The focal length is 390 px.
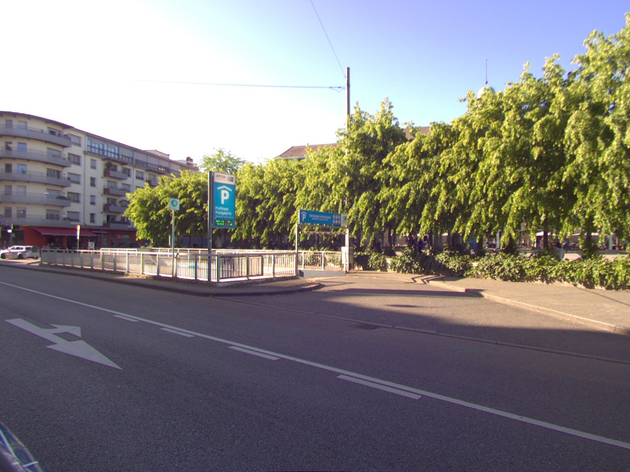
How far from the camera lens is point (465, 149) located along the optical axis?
14865 millimetres

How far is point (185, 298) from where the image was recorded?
11808 millimetres

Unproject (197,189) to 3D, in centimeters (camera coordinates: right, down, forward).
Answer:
(-1002, -385, 3334)

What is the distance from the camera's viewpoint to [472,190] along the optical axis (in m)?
15.5

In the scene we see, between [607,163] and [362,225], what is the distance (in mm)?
11226

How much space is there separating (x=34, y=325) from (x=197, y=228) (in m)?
27.0

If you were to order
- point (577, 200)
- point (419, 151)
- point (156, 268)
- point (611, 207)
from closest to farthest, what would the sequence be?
1. point (611, 207)
2. point (577, 200)
3. point (156, 268)
4. point (419, 151)

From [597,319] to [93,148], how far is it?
229 ft

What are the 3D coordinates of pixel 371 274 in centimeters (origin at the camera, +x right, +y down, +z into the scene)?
(269, 182, 1894)

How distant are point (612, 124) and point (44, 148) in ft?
208

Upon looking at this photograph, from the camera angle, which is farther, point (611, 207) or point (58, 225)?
point (58, 225)

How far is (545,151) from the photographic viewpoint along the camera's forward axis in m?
12.6

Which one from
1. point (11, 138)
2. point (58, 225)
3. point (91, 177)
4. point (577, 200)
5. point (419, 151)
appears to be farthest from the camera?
point (91, 177)

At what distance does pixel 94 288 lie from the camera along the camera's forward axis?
1413 centimetres

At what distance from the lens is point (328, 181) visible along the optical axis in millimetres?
20359

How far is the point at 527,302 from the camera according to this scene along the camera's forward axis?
9778 millimetres

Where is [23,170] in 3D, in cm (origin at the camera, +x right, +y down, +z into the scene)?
(-3889, -844, 5189)

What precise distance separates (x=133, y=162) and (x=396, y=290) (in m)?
69.0

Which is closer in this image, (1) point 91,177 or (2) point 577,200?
(2) point 577,200

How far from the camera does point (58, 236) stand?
5326 cm

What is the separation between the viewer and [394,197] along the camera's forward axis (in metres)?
17.5

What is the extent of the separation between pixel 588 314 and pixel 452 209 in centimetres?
749

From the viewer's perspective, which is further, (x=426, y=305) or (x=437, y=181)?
(x=437, y=181)
